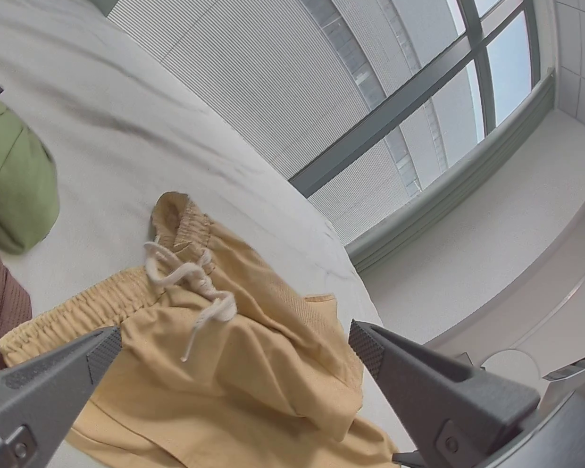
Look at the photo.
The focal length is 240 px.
- the spot at (240, 319) z distance from camera (meters): 0.17
- the spot at (347, 123) to the spot at (38, 32) straight line (meters): 1.46
- the spot at (271, 344) depth from viewpoint (meters): 0.18
